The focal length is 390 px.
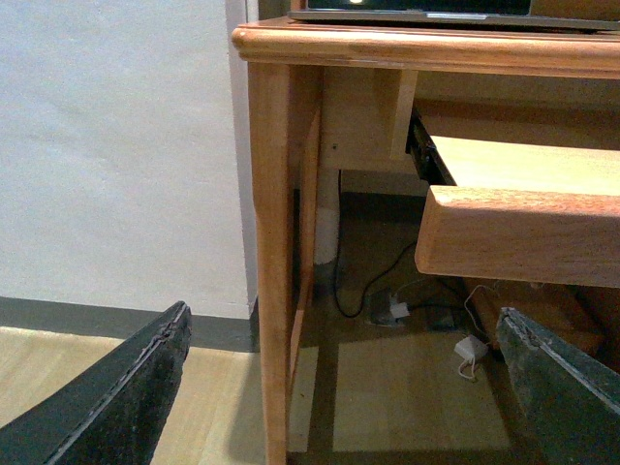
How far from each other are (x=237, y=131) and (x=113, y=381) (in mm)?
624

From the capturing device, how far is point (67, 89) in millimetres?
636

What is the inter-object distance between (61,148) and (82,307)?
384 mm

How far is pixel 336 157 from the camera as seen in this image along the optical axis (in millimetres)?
860

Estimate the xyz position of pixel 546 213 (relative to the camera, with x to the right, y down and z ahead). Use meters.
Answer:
(0.121, -0.012, 0.195)

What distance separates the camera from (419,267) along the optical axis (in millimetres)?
221

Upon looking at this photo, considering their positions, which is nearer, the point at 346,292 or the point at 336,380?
the point at 336,380

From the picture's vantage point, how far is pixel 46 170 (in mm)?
721

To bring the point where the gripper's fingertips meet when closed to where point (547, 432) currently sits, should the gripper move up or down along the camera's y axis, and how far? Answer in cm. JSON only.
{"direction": "down", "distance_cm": 2.0}

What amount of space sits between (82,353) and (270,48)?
0.876 m

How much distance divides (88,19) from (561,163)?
65.8cm

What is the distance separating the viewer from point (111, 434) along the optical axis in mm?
68

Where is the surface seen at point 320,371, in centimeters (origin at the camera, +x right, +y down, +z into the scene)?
(2.4, 30.3, 87.6)

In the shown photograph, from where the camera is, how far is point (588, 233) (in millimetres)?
198

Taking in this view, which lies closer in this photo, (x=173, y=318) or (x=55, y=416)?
(x=55, y=416)

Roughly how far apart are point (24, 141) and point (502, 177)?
789 millimetres

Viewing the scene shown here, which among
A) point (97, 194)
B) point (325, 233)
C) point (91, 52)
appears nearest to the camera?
point (91, 52)

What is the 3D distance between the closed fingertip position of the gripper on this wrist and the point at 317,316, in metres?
0.924

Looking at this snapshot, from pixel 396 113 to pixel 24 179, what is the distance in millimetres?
738

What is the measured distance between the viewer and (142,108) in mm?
641

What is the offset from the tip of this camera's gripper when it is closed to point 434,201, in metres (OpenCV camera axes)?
(0.056, -0.040, 0.099)

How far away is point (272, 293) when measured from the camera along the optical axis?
1.494 feet

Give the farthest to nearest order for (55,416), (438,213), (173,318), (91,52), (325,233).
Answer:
(325,233), (91,52), (438,213), (173,318), (55,416)

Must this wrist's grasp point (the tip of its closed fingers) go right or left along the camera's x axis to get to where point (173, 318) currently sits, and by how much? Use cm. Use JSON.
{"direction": "left", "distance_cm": 4.0}

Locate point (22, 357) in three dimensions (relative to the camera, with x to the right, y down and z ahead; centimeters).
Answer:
(-65.7, 27.5, 87.7)

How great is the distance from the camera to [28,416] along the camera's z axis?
62 millimetres

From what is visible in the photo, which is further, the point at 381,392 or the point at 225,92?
the point at 381,392
